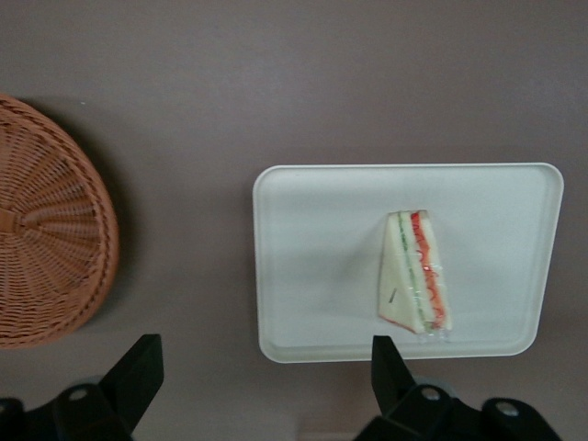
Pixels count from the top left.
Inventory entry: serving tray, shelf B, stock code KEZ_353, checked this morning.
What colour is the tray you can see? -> White
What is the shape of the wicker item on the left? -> Round
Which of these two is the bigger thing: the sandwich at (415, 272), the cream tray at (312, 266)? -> the cream tray
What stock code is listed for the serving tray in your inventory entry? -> KEZ_353
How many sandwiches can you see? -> There is one sandwich.
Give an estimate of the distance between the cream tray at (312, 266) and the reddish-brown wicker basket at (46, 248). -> approximately 13 inches
